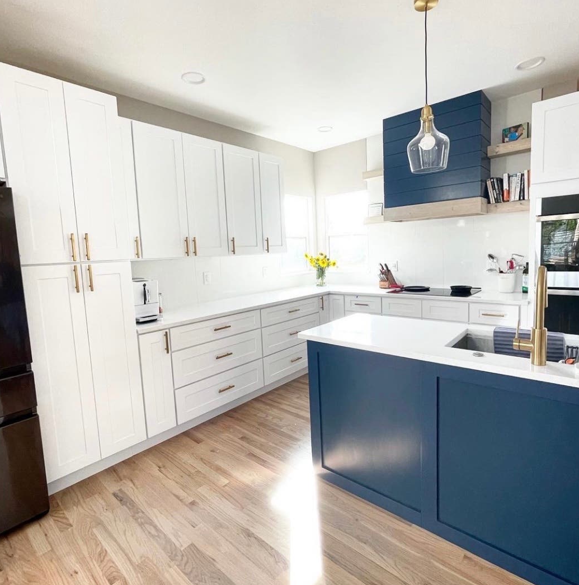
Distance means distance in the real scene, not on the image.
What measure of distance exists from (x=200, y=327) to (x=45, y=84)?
175cm

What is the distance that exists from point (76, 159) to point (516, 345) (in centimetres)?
243

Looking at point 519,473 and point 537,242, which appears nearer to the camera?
point 519,473

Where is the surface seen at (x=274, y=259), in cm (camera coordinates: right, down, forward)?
(-18, -41, 424)

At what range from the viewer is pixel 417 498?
165 centimetres

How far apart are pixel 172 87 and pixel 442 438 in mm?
2957

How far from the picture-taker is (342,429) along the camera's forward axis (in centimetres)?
189

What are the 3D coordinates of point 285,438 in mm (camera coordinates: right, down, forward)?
(-29, 1083, 2567)

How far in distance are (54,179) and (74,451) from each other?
5.20 feet

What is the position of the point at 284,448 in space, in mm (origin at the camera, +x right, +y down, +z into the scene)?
(-35, 1099, 2438)

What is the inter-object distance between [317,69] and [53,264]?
7.11ft

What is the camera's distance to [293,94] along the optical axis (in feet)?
9.37

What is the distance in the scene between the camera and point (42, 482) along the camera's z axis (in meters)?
1.85

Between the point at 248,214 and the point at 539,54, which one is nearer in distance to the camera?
the point at 539,54

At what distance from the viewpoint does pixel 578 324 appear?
96.9 inches

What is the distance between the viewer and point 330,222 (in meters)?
4.74

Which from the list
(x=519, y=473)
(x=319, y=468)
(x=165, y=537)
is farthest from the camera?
(x=319, y=468)

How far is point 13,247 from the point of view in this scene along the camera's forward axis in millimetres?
1714

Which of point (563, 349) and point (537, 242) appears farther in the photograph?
point (537, 242)

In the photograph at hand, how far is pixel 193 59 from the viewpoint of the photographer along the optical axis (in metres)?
2.26

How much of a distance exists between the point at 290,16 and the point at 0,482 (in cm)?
284

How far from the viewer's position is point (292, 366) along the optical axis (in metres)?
3.56

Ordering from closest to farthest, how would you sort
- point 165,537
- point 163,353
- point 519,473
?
point 519,473, point 165,537, point 163,353
